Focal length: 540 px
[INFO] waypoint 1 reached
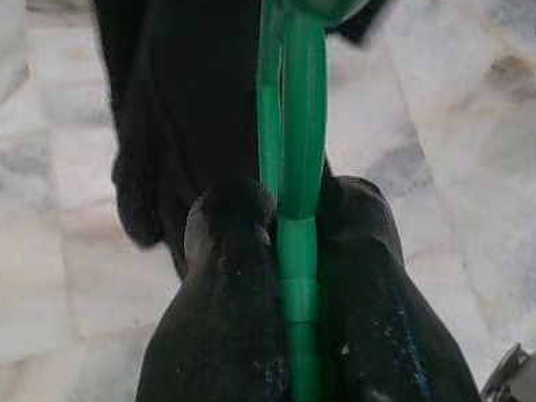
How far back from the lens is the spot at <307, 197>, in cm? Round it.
Seen from the camera, the spot at <307, 197> lies at a depth of 8 centimetres.
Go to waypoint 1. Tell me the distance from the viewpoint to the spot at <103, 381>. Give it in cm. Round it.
The picture puts the spot at <103, 381> at a depth of 74 centimetres.
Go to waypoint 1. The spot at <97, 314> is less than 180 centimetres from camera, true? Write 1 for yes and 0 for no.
1
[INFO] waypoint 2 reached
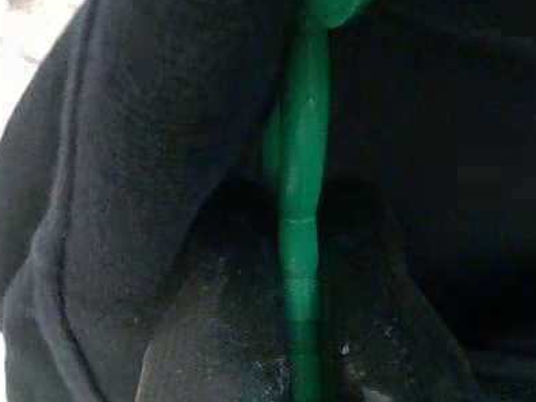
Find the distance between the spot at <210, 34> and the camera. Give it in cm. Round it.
Relative to the camera, the spot at <210, 34> sits at a depth of 6 centimetres.
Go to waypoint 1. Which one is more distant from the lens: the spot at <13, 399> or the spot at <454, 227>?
Checking the spot at <13, 399> against the spot at <454, 227>, the farther from the camera turns out to be the spot at <454, 227>.
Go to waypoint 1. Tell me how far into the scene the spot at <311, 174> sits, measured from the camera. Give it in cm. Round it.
The spot at <311, 174> has a depth from the camera of 8 centimetres.
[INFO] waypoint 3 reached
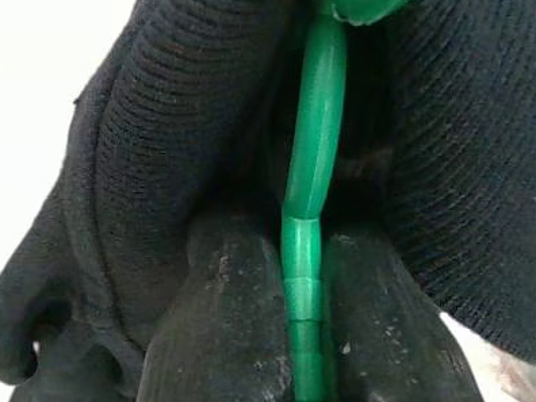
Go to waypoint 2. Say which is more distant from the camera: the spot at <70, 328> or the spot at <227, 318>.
Of the spot at <70, 328> and the spot at <227, 318>, the one farther from the camera is the spot at <70, 328>.
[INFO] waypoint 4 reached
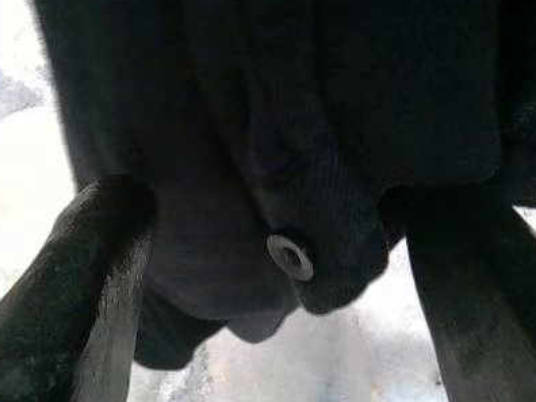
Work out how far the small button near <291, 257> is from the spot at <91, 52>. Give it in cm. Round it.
From the small button near <291, 257> to the spot at <91, 52> it is 5 centimetres.
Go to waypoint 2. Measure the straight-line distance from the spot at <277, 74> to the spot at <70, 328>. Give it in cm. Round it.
The segment joining the spot at <277, 74> and the spot at <70, 328> has a length of 6 centimetres.
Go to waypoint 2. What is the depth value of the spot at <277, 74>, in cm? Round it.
The camera is separated from the spot at <277, 74> by 7 centimetres.
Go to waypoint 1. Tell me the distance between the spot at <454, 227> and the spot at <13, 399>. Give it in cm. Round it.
The spot at <454, 227> and the spot at <13, 399> are 68 centimetres apart.
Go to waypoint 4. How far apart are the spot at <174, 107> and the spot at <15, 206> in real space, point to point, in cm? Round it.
The segment joining the spot at <174, 107> and the spot at <15, 206> has a length of 71 centimetres.
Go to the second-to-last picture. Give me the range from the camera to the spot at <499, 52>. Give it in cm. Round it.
The depth of the spot at <499, 52> is 7 centimetres.
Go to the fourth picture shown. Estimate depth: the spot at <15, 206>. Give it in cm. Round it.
Along the camera's viewing axis, the spot at <15, 206> is 72 centimetres out.
